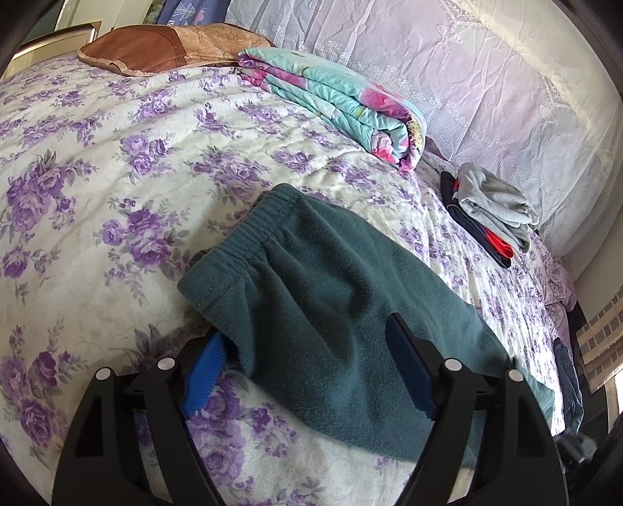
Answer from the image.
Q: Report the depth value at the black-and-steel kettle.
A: I can't see the black-and-steel kettle here.
